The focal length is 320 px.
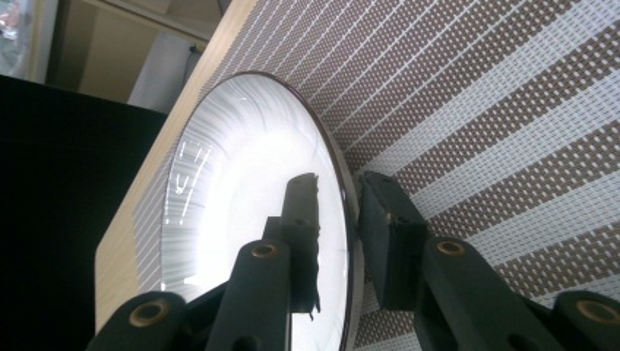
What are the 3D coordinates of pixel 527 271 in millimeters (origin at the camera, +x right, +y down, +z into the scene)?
(67, 29, 97)

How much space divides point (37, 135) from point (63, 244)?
0.421 metres

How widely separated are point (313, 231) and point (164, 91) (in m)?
2.149

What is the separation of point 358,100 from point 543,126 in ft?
0.244

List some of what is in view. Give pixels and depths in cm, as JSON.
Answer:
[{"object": "bowl", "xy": [242, 198], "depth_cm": 21.3}, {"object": "mat", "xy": [511, 110], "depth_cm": 10.3}]

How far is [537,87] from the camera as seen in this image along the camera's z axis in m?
0.098

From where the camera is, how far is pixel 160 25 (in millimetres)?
1268

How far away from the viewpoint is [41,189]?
117.6 cm

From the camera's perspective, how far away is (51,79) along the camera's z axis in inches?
50.53

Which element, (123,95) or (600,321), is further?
(123,95)

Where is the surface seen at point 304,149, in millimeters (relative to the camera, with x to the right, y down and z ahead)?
(-2, -13, 169)

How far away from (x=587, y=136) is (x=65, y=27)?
5.012 feet

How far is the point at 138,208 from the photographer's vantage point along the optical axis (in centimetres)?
39.6

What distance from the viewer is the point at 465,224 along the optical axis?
0.111 metres

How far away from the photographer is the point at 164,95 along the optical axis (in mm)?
1967

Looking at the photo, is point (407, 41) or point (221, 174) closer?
point (407, 41)

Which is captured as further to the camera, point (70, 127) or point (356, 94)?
point (70, 127)

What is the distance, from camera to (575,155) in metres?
0.090
